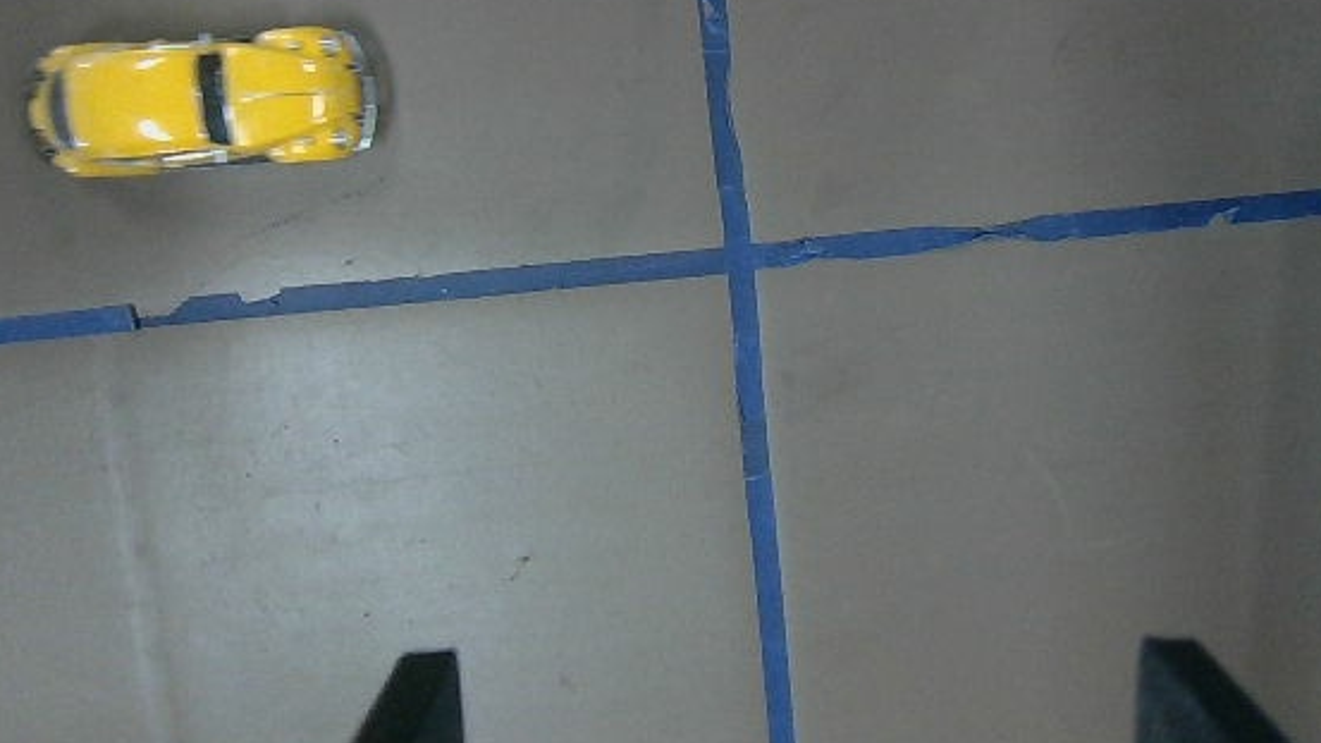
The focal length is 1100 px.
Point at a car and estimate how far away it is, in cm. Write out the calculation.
Location: (287, 91)
Endpoints: (27, 116), (375, 88)
Span in the image = √((375 − 27)² + (116 − 88)²) = 349 px
Physical span ≈ 12.2 cm
Depth = focal length × physical span / span in the image = 1100 × 12.2 / 349 = 38.5 cm
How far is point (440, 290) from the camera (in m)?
0.419
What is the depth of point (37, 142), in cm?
41.6
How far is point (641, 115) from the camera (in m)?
0.408
